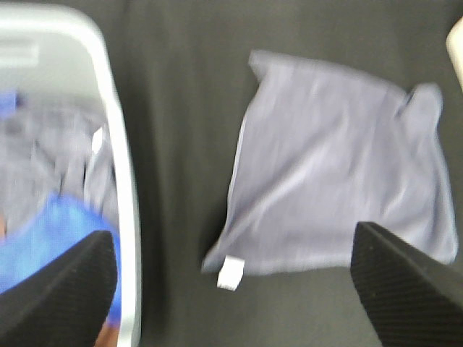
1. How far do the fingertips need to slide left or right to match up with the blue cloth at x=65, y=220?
About 177 mm left, I think.
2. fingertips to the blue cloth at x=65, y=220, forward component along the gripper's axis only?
Estimated 244 mm.
